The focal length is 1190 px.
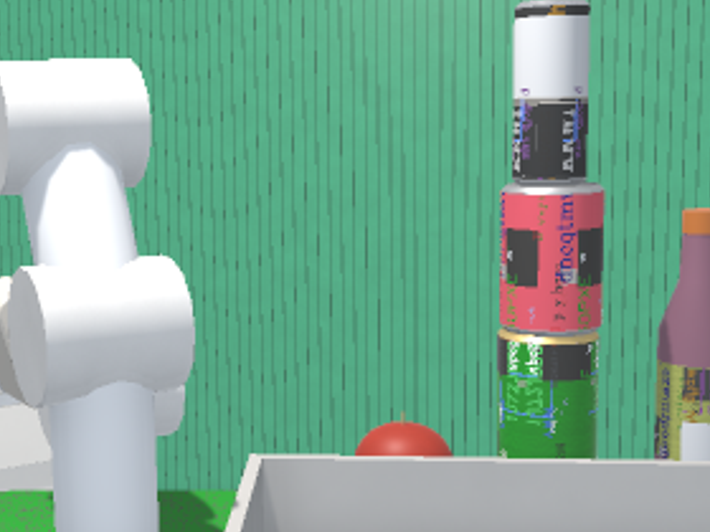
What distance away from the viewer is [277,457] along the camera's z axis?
0.835 meters

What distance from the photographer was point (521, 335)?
35.90 inches

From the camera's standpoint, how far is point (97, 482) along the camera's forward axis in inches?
27.57

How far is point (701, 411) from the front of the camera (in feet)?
3.092

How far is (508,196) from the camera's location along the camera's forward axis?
2.975 ft

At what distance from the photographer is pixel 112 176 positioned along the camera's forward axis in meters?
0.729

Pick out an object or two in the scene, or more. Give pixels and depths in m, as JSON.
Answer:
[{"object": "can", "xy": [551, 259], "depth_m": 0.892}]

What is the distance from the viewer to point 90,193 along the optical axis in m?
0.712
